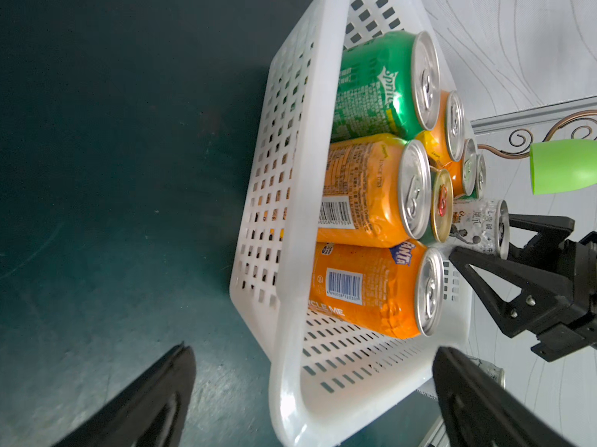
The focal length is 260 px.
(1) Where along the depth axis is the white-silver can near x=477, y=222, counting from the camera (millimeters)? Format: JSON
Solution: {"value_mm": 220}
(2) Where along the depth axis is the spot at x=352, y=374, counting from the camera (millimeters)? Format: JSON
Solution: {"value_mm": 156}
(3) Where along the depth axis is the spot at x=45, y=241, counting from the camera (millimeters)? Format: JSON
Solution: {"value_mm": 127}
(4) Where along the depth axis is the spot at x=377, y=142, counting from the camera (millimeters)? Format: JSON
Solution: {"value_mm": 137}
